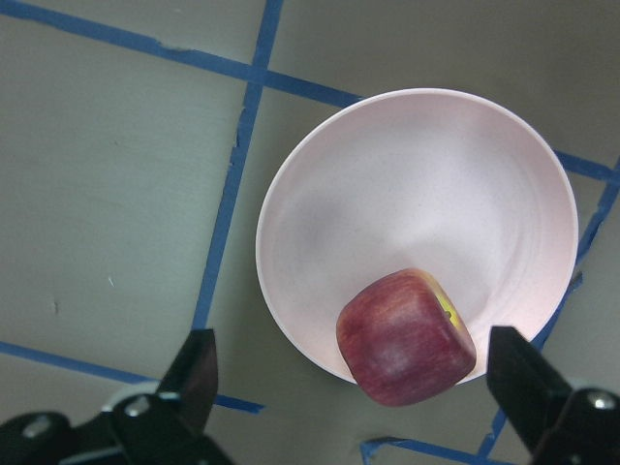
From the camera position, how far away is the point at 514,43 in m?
0.269

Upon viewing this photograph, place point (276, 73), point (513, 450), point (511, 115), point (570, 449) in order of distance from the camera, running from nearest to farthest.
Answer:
point (570, 449) < point (511, 115) < point (276, 73) < point (513, 450)

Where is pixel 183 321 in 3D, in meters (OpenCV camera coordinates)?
(-0.096, 0.065, 0.324)

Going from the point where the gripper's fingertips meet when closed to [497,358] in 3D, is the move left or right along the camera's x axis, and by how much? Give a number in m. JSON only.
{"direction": "right", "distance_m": 0.043}

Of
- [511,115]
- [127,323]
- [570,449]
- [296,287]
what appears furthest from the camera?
[127,323]

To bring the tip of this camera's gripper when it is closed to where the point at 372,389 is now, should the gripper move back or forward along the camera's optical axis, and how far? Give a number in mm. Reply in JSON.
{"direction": "forward", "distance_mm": 96}

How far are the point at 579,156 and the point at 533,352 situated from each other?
0.690 ft

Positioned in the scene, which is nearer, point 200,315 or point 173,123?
point 173,123

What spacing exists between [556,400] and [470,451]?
285mm

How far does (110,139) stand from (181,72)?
0.063 metres

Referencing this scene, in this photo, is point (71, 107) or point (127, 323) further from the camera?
point (127, 323)

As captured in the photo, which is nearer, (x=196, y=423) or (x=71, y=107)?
(x=196, y=423)

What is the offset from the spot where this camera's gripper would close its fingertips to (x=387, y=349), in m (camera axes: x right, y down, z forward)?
(0.026, 0.026, 0.086)

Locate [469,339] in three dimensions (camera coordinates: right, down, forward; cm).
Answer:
(8.6, 6.2, 25.7)

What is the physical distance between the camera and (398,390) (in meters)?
0.248

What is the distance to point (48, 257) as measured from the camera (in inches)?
12.27

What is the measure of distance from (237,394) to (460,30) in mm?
291

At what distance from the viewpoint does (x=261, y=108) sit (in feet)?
0.924

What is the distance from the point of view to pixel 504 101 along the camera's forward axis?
27.8 centimetres

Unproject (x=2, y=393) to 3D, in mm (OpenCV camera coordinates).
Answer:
(-241, 125, 344)

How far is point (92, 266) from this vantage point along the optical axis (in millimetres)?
313

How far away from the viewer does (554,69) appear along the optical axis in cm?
27.2

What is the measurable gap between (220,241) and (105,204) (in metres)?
0.079

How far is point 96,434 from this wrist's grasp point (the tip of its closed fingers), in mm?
86

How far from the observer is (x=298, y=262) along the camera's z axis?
0.989 feet

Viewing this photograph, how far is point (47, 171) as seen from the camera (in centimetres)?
29.5

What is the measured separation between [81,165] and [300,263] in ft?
0.511
